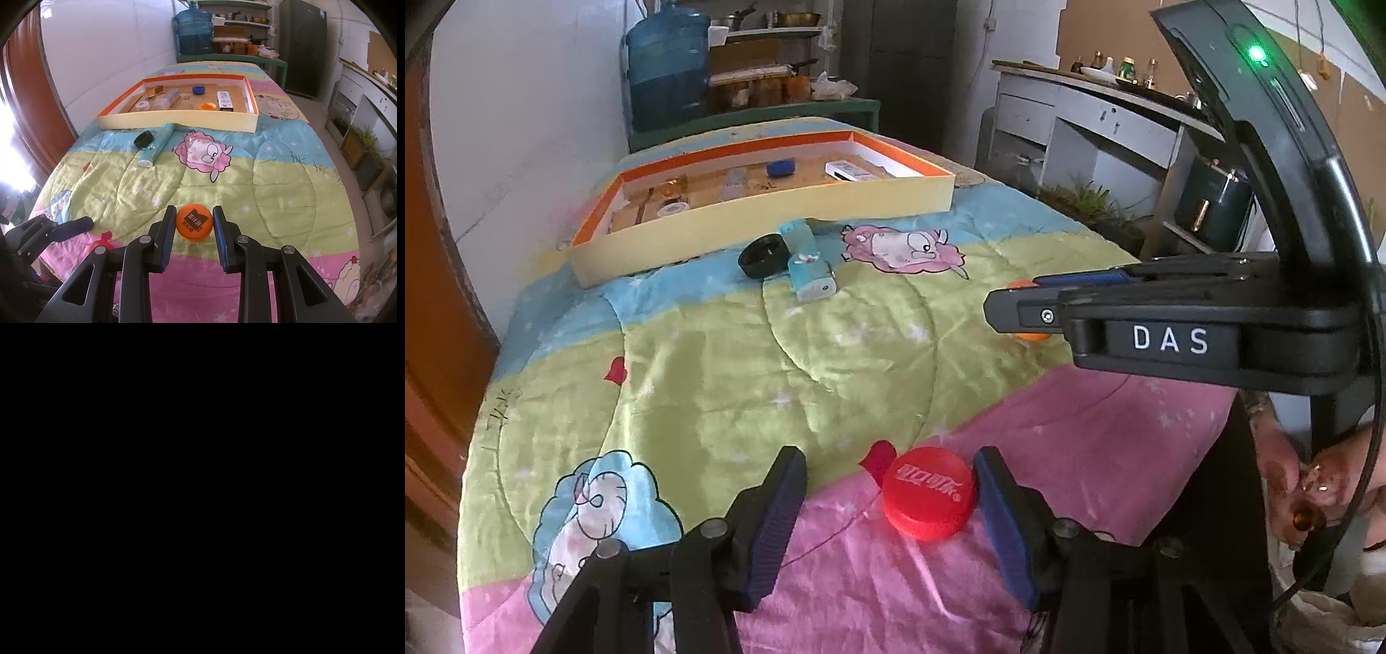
Of the shallow orange-rimmed cardboard tray located at [182, 117] and the round orange plastic bottle cap located at [193, 222], which lies nearer to the camera?
the round orange plastic bottle cap

Need depth of the point at [177, 43] from the camera.
83.4cm

How far are the round orange plastic bottle cap located at [193, 222] and the point at [119, 244] from each other?
8.4cm

